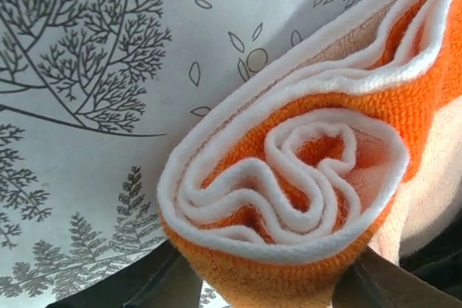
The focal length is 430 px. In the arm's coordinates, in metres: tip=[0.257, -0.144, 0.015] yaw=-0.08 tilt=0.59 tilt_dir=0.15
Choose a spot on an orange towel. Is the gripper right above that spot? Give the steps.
Orange towel: at (336, 159)
Spot straight below the gripper: (265, 229)
Offset right in the picture: about 0.016 m
Offset up in the picture: about 0.035 m
Picture right, in the arm's axes = (cos(yaw), sin(yaw)) = (cos(-0.08), sin(-0.08)) = (0.997, -0.080)
Picture up, in the arm's axes = (-sin(yaw), cos(yaw)) = (0.080, 0.997)
Move = offset right * picture right + offset up * picture up = 0.016 * (0.997, -0.080) + 0.035 * (0.080, 0.997) = (0.019, 0.034) m
Goal = tip + move = (0.257, -0.144) + (0.019, 0.034) = (0.276, -0.110) m
Distance to move = sqrt(0.019^2 + 0.034^2) = 0.039 m
Lined up (within 0.02 m)? 0.039 >= 0.02, so no
